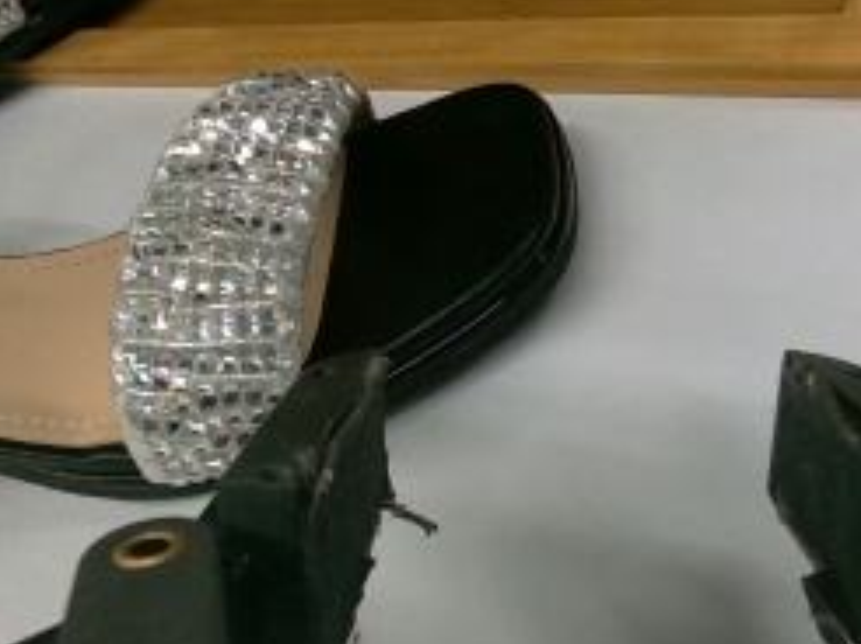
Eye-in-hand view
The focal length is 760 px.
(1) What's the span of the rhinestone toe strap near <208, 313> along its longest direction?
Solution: I'd say 84 mm.
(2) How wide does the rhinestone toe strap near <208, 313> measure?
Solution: roughly 30 mm
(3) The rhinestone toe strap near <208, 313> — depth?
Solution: 123 mm or so.
